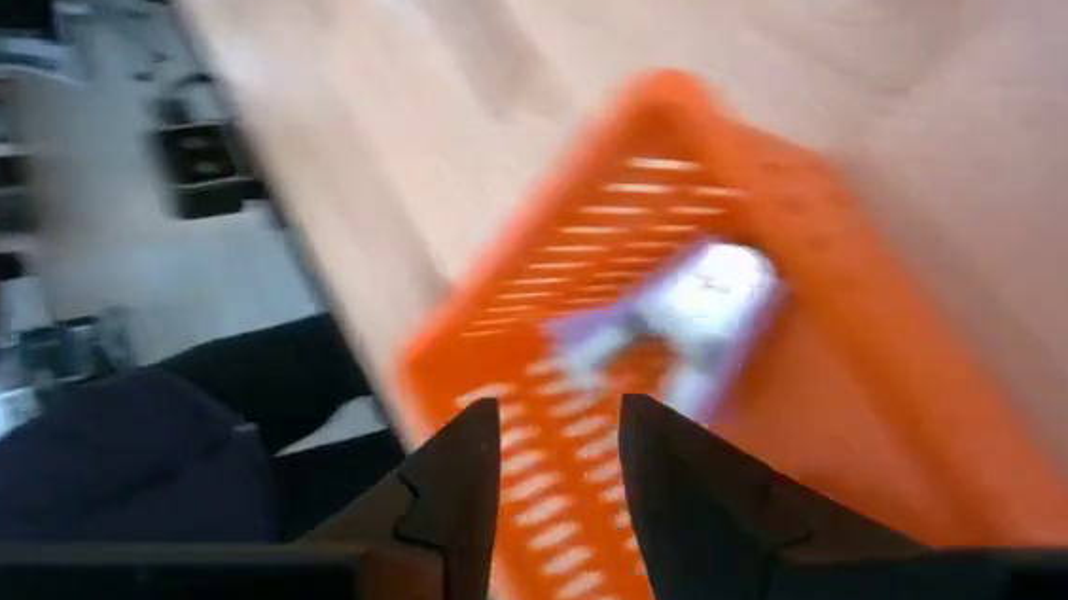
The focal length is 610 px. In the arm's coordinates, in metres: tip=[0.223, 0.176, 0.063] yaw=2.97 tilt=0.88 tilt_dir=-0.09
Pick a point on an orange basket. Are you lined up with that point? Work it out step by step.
Orange basket: at (843, 424)
Where the gripper would land, going straight down: (726, 331)
Offset right in the picture ~ 0.025 m
Offset up in the picture ~ -0.018 m
Picture right, in the arm's axes = (cos(yaw), sin(yaw)) = (cos(2.97), sin(2.97)) = (-0.985, 0.171)
Picture up, in the arm's axes = (-sin(yaw), cos(yaw)) = (-0.171, -0.985)
Move = offset right * picture right + offset up * picture up = 0.025 * (-0.985, 0.171) + (-0.018) * (-0.171, -0.985) = (-0.022, 0.022) m
New position = tip + move = (0.223, 0.176) + (-0.022, 0.022) = (0.201, 0.198) m
Length of the move = sqrt((-0.022)**2 + 0.022**2) = 0.031 m
Lined up (within 0.02 m)? 0.031 >= 0.02, so no
